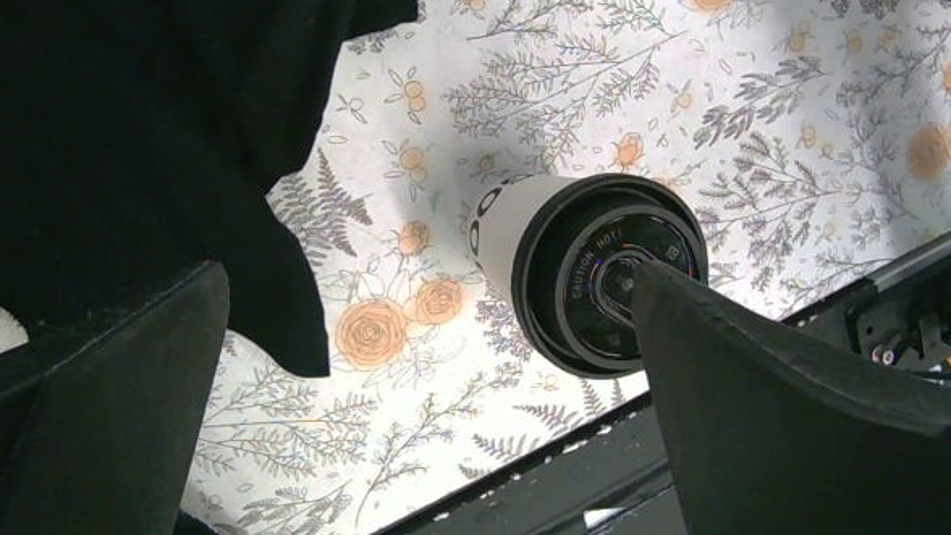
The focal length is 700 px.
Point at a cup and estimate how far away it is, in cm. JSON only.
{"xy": [566, 233], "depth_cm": 27.7}
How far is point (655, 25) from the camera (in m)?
0.409
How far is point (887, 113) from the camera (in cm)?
47.0
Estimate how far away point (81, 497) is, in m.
0.087
